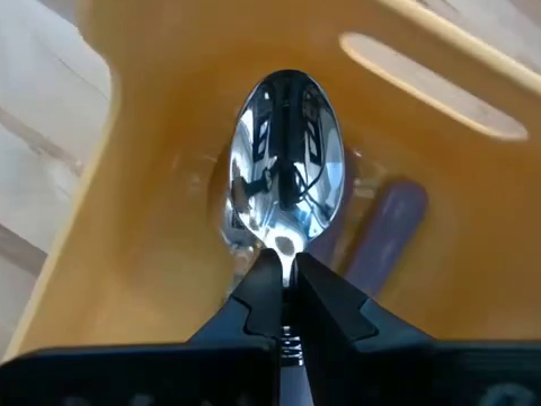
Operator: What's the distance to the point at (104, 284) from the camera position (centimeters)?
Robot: approximately 16 cm
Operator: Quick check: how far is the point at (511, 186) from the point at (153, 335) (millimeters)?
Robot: approximately 169 mm
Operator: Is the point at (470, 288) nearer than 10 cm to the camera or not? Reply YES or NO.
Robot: NO
